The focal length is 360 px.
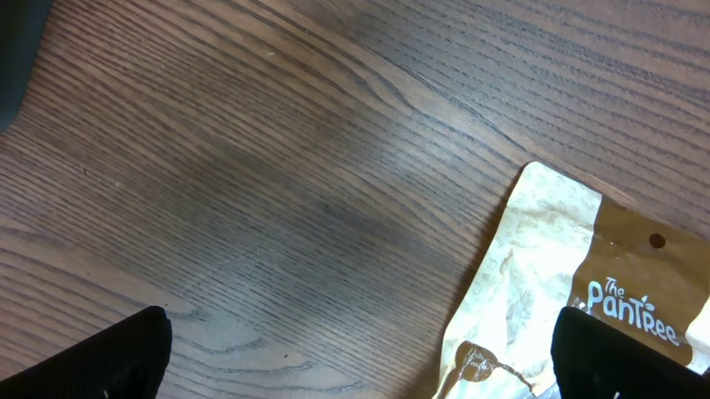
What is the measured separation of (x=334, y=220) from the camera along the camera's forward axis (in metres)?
0.191

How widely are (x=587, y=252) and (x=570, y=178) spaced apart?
3.8cm

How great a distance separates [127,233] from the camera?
0.190 m

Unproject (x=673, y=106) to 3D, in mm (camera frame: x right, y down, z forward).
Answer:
(162, -48, 182)

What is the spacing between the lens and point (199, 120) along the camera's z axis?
0.588 ft

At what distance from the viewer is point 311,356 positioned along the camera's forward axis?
0.678 ft

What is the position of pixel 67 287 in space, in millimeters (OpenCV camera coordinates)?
(-160, 48, 196)

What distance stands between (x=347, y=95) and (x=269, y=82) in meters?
0.039

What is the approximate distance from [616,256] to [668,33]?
11.2 centimetres

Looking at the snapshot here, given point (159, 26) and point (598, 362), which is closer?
point (598, 362)

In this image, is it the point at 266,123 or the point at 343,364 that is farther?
the point at 343,364

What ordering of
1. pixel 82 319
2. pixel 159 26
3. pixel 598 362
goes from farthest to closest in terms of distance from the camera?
1. pixel 82 319
2. pixel 159 26
3. pixel 598 362

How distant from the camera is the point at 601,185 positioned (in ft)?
0.620

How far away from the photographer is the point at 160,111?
178mm

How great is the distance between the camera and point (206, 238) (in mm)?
192

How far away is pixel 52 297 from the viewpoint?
0.197 meters

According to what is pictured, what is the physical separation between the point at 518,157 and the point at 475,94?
0.040 m

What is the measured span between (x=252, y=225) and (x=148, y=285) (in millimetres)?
69

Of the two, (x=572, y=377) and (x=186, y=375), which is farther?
(x=186, y=375)

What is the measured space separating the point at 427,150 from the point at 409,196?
0.026 metres

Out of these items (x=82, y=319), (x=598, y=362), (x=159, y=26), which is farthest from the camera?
(x=82, y=319)

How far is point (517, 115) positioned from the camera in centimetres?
18.1

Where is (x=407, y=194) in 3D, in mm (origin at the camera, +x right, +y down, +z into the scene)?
(26, -3, 189)
